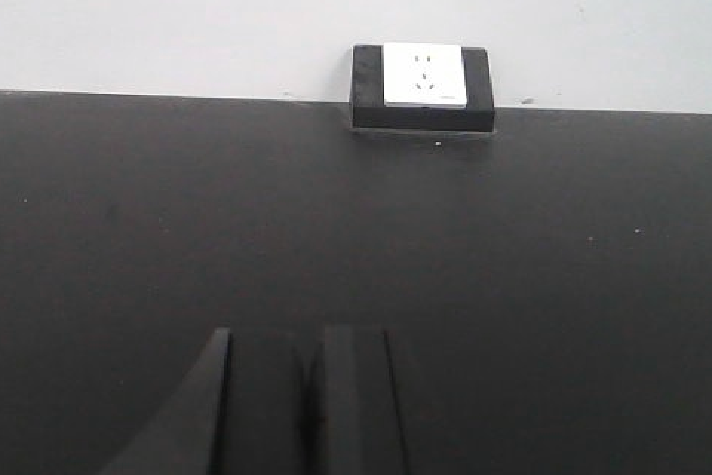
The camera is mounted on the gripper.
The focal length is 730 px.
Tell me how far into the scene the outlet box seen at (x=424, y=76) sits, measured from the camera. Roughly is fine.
77 cm
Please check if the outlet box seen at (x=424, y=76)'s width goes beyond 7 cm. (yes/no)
yes
